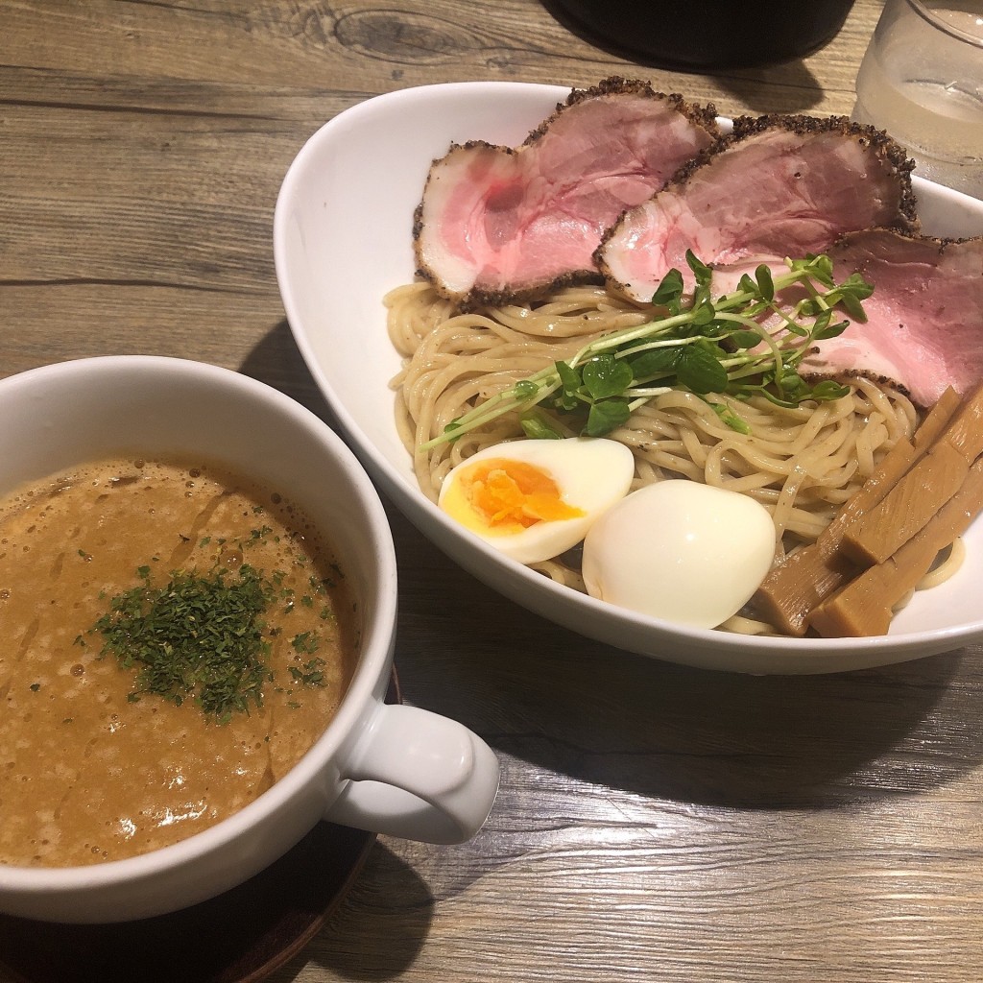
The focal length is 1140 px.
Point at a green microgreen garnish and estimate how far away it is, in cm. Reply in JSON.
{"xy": [692, 354], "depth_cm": 32.0}
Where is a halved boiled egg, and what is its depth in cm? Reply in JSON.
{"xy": [537, 492], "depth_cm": 29.9}
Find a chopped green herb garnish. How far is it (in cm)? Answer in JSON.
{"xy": [197, 638], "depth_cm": 24.4}
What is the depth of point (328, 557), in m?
0.255
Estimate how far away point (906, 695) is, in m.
0.296
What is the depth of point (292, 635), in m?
0.247
